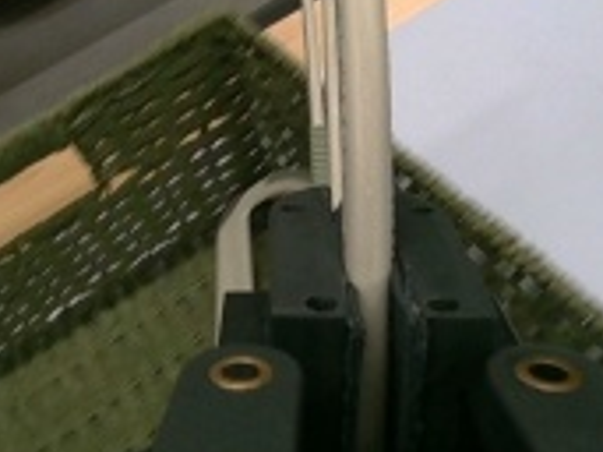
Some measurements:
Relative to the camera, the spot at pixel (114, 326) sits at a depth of 38.4 centimetres.
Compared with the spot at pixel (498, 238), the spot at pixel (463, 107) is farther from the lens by 21.2 centimetres.
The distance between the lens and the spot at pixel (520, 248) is 23.4 centimetres.
